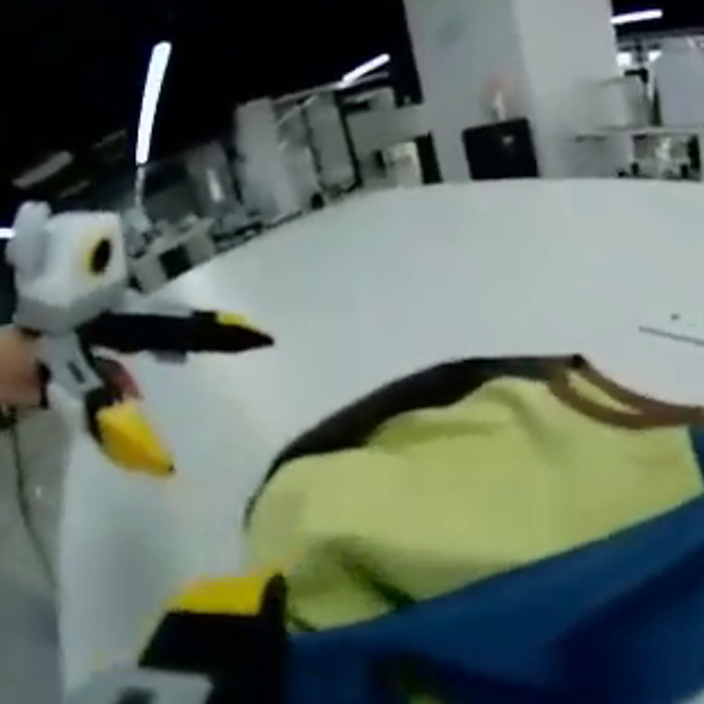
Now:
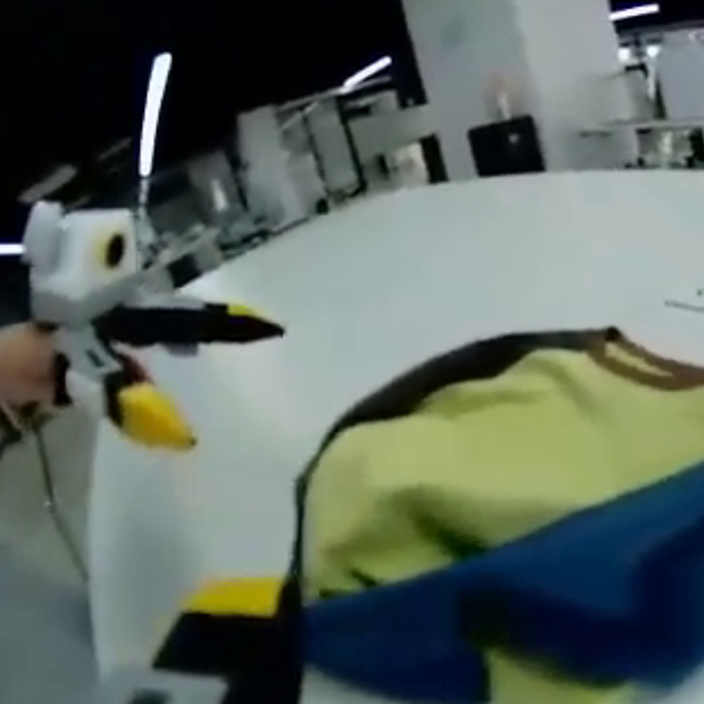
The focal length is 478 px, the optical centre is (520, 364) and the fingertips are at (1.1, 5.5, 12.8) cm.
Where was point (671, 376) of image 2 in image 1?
[632, 413]
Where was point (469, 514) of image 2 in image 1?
[401, 566]
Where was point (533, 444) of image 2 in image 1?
[483, 485]
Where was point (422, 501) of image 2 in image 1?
[354, 549]
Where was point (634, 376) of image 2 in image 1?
[593, 413]
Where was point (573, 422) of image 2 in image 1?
[528, 460]
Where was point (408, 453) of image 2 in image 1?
[349, 492]
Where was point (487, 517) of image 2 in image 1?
[420, 569]
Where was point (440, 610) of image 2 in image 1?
[373, 659]
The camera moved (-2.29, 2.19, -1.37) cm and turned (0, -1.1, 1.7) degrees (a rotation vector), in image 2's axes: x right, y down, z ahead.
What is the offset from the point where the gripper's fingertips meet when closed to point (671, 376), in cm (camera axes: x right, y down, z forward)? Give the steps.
In image 1: (632, 413)
Lens distortion: small
With the camera's turn undone = (632, 413) rotated by (0, 1.1, -1.7) degrees = (643, 410)
Parallax in y = 410 - 376 = 34 px
Pixels from centre = 410 - 364 = 46 px
Depth = (focal length · move down - pixels from centre · move ahead) / parallax = (478 · 2.19 - 46 · (-1.37)) / 34 = (1046.82 - (-63.02)) / 34 = 1109.84 / 34 = 32.6 cm
Right of the camera ≈ 10.7 cm
Down from the camera ≈ 0.9 cm
From the fingertips = (right, down, depth) - fingertips = (10.7, 0.9, 32.6) - (1.1, 5.5, 12.8) = (9.6, -4.6, 19.8) cm
Between the fingers? no
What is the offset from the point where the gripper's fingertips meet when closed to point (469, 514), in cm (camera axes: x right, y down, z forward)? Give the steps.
In image 1: (401, 566)
Lens distortion: too large to triangulate
Estimated depth ≈ 20.3 cm
Right of the camera ≈ -2.2 cm
Down from the camera ≈ 6.7 cm
From the fingertips = (right, down, depth) - fingertips = (-2.2, 6.7, 20.3) - (1.1, 5.5, 12.8) = (-3.3, 1.2, 7.5) cm
Between the fingers? no
